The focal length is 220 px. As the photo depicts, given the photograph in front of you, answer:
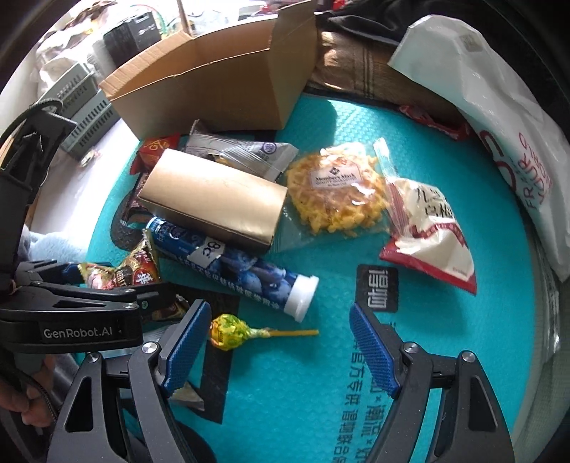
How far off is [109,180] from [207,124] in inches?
6.39

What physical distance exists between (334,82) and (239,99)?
177mm

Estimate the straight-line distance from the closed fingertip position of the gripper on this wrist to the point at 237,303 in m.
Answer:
0.048

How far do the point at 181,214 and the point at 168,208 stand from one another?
1.0cm

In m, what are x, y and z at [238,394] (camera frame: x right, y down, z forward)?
(-0.032, 0.113, 0.135)

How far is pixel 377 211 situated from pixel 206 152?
0.482ft

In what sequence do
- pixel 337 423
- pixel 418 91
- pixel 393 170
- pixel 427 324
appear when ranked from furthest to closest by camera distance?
pixel 418 91 > pixel 393 170 > pixel 427 324 > pixel 337 423

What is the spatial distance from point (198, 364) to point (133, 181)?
21.6cm

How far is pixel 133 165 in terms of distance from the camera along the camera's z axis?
20.1 centimetres

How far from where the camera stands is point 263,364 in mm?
143

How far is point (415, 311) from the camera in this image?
0.149m

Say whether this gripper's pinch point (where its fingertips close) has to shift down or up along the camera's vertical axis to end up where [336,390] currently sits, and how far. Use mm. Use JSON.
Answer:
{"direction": "down", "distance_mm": 72}

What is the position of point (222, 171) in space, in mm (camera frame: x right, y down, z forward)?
(-39, -49, 139)

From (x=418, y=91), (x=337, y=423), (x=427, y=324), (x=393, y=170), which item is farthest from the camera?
(x=418, y=91)

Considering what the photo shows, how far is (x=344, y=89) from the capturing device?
0.809 feet

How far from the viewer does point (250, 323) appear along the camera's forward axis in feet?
0.512

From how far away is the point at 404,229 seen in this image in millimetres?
156

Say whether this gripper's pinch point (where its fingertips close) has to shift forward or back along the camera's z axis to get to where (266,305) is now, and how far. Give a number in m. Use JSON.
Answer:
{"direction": "forward", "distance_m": 0.030}

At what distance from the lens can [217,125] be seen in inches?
8.05

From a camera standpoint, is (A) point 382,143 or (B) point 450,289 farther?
(A) point 382,143

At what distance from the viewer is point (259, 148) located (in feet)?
0.554

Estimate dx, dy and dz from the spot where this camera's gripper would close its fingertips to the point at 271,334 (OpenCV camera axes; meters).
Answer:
(-0.007, 0.028, 0.017)

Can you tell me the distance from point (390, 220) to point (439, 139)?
0.177 m

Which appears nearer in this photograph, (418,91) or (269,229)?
(269,229)

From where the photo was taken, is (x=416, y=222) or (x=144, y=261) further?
(x=416, y=222)

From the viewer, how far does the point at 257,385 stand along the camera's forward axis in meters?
0.137

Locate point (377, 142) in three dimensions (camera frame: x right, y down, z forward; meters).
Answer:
(0.092, -0.097, 0.181)
